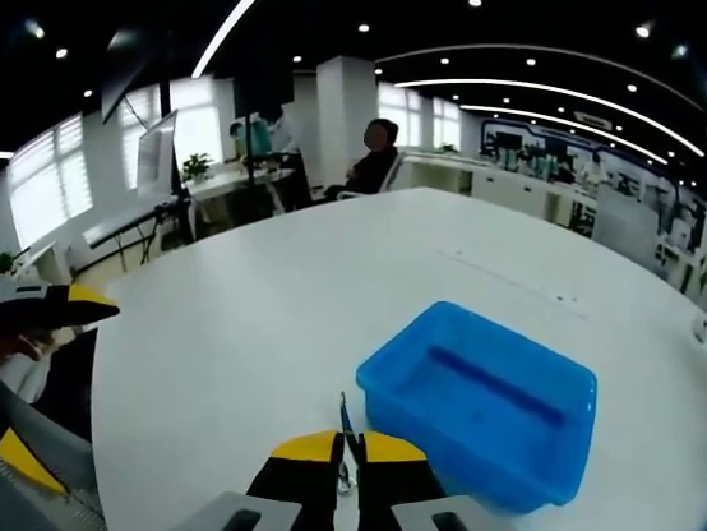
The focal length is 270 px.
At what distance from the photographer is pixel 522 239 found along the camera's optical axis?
554 mm

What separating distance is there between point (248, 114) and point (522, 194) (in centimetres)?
223.8

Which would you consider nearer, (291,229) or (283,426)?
(283,426)

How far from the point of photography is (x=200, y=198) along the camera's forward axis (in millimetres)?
1694

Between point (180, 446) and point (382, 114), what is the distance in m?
5.599

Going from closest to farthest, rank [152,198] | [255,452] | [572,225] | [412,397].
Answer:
[255,452] → [412,397] → [152,198] → [572,225]

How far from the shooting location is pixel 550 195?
1957 millimetres

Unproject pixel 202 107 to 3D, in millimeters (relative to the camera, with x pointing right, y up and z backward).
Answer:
(-2270, 2531, -3177)

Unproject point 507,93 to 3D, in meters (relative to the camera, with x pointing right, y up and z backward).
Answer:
(2.949, 3.450, -3.832)

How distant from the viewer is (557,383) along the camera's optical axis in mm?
162

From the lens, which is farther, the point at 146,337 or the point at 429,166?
the point at 429,166

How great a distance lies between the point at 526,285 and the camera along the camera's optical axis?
1.192 ft

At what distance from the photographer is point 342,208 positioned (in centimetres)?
75.2

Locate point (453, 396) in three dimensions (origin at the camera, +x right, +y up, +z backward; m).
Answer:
(0.086, -0.107, -0.196)

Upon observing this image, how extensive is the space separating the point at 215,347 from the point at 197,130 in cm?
435.0

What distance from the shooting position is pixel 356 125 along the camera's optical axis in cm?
353.0

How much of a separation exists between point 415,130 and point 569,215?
3492mm

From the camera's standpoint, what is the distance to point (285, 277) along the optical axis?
397 millimetres

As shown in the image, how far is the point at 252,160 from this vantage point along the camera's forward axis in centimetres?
151.9

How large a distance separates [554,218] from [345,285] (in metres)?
3.017

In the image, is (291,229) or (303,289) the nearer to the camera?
(303,289)

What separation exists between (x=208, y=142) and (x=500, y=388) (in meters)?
4.527

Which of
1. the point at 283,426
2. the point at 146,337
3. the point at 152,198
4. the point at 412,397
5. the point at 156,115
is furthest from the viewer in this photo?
the point at 156,115
